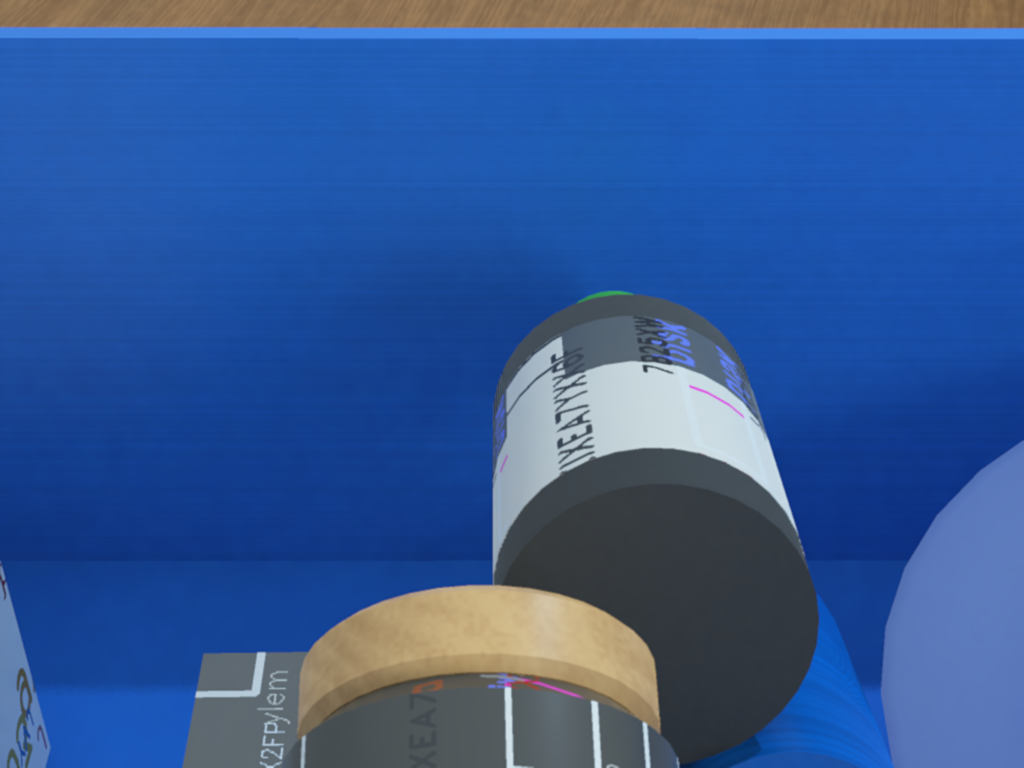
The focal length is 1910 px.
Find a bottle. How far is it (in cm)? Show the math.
Pixel: (656, 508)
Endpoints: (493, 575), (781, 484)
Span in the image = sqrt((781 - 493)^2 + (575 - 484)^2) = 302 px
True span ≈ 5.9 cm
Depth = focal length * true span / span in the image = 1910 * 5.9 / 302 = 37.3 cm
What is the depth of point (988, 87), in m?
0.480
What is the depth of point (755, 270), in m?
0.510
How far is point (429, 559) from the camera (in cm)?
56.6
